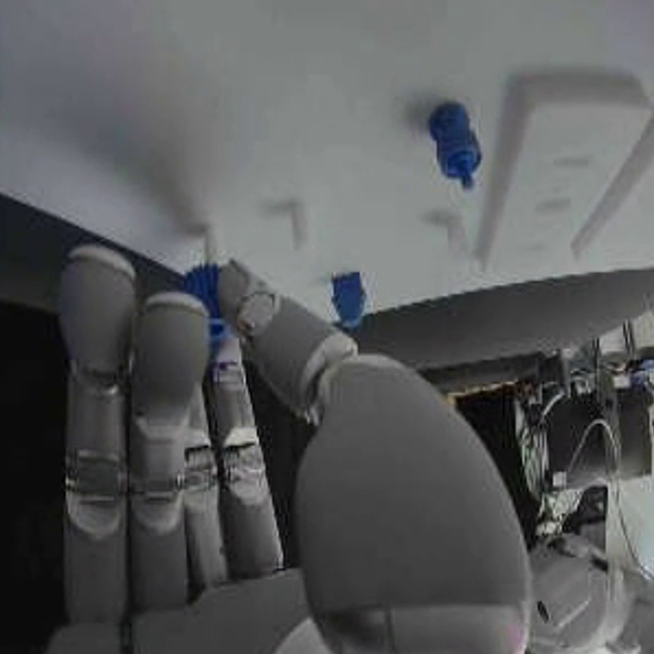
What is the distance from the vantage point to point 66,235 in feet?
0.355

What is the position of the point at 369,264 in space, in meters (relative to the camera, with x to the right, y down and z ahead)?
(0.025, -0.030, 0.177)

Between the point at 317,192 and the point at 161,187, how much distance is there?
0.195ft

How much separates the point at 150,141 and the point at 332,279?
12.6 cm

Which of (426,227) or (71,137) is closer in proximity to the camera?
(71,137)

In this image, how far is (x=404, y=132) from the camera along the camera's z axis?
94 mm

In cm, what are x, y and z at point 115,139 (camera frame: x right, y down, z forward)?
(-6.2, -5.0, 7.2)

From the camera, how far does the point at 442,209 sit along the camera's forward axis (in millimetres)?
134

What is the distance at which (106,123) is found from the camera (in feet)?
0.218

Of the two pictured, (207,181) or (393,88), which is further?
(207,181)

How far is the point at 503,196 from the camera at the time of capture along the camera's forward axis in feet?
0.372

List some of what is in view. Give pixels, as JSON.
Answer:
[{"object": "board", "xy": [312, 9]}]

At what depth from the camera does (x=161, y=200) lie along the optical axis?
0.102 meters

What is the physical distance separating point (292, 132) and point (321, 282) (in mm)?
105

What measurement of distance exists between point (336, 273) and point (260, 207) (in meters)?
0.073

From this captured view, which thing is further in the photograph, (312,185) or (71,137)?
(312,185)

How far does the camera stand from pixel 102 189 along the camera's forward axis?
0.282 feet

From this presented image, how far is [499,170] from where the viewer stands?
106mm
